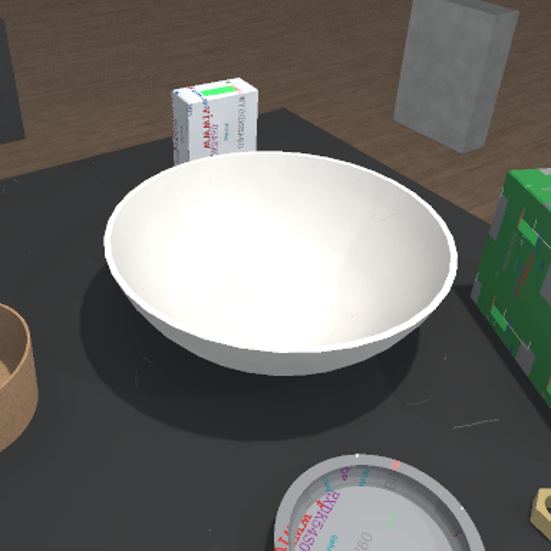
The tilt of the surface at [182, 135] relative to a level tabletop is 90 degrees.
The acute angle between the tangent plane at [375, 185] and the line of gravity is 21 degrees.
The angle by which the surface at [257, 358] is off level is 68 degrees.
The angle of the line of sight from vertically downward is 52 degrees.
